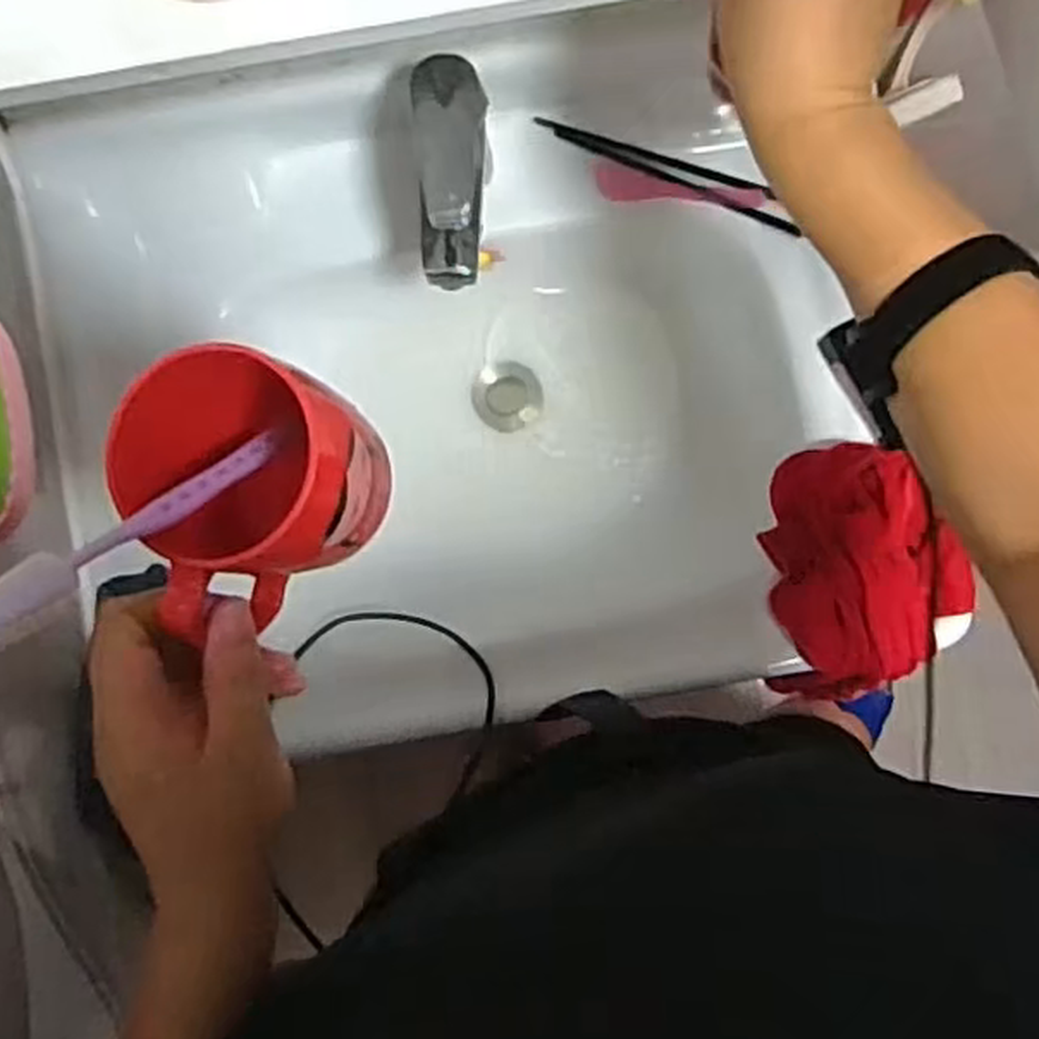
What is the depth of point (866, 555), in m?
0.668
